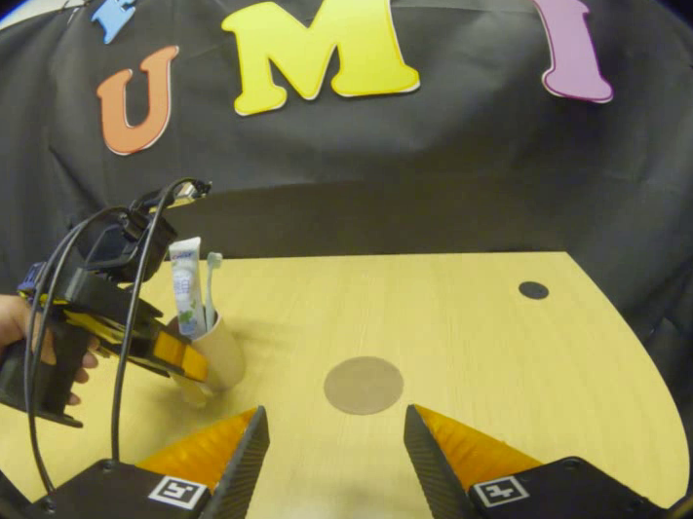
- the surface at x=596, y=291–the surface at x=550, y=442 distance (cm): 35.2
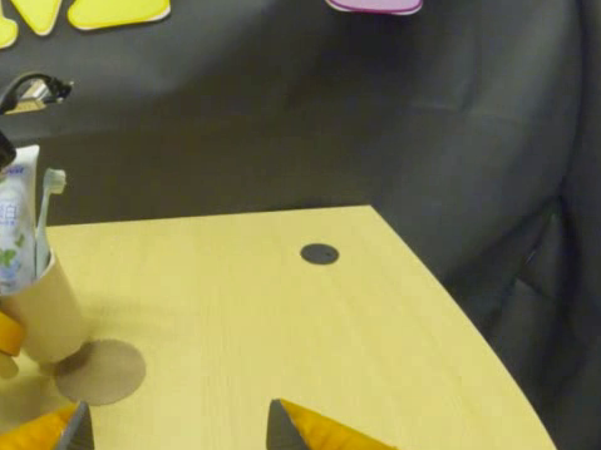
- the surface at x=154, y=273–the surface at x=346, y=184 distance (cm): 34.9
